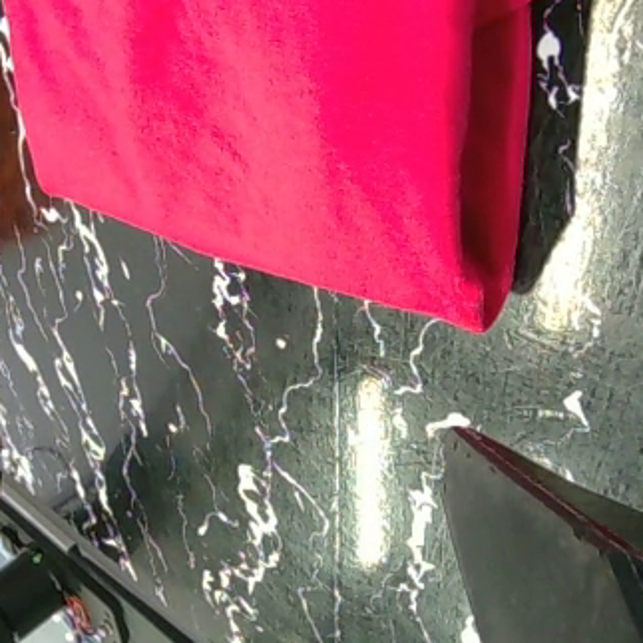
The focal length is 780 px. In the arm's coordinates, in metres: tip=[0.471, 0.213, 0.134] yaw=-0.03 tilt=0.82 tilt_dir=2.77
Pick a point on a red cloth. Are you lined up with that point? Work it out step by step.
Red cloth: pixel (271, 48)
Going straight down, the gripper lands at: (486, 255)
Gap right in the image: about -0.064 m
Gap up in the image: about 0.044 m
Image right, in the arm's axes = (cos(yaw), sin(yaw)) = (cos(-0.03), sin(-0.03)) = (1.000, -0.030)
Image up, in the arm's axes = (-sin(yaw), cos(yaw)) = (0.030, 1.000)
Move = gap right * image right + gap up * image up = -0.064 * (1.000, -0.030) + 0.044 * (0.030, 1.000) = (-0.063, 0.046) m
Target = tip + move = (0.471, 0.213) + (-0.063, 0.046) = (0.408, 0.259) m
Distance to move = sqrt((-0.063)^2 + 0.046^2) = 0.078 m
Lined up (within 0.02 m)? 0.078 >= 0.02, so no
